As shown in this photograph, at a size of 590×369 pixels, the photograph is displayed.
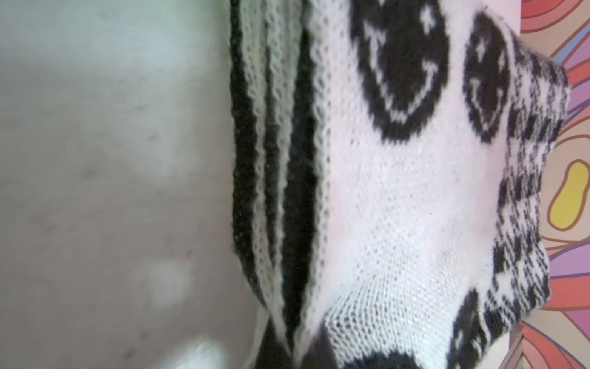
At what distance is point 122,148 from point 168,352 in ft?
0.232

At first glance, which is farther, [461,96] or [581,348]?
[581,348]

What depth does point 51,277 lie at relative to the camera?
0.244 ft

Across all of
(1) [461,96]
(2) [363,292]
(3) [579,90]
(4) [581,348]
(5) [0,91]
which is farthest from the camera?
(4) [581,348]

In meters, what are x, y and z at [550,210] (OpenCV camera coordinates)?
(0.373, 0.035, 0.369)

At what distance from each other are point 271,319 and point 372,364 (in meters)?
0.047

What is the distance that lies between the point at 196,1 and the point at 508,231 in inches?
9.94

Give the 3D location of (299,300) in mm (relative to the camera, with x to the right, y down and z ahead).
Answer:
(1, 32, 77)

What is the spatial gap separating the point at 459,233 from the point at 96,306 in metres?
0.167

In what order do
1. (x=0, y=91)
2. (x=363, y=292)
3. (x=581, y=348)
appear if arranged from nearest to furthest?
(x=0, y=91) < (x=363, y=292) < (x=581, y=348)

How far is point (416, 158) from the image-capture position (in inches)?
4.05

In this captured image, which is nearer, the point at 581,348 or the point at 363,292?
the point at 363,292

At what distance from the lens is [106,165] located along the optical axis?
0.259 ft

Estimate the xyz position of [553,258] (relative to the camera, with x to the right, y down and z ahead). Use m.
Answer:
(0.381, 0.102, 0.376)

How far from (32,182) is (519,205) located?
299mm

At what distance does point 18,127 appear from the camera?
67 mm

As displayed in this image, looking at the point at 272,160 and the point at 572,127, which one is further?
the point at 572,127

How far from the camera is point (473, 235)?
0.156 metres

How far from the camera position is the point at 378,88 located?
8.1cm

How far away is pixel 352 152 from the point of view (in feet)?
0.262

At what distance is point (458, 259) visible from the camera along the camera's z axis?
5.67 inches

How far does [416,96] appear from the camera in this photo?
95mm

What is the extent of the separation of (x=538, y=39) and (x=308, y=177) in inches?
18.81
